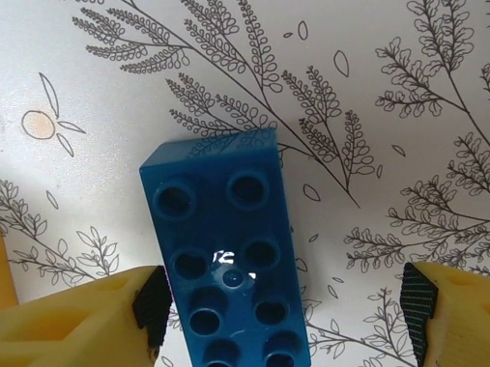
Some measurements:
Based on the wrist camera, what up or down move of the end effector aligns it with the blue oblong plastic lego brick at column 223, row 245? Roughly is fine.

In the wrist view, the vertical jog that puts the tool tip in line with the blue oblong plastic lego brick at column 223, row 245 is 0.01 m up.

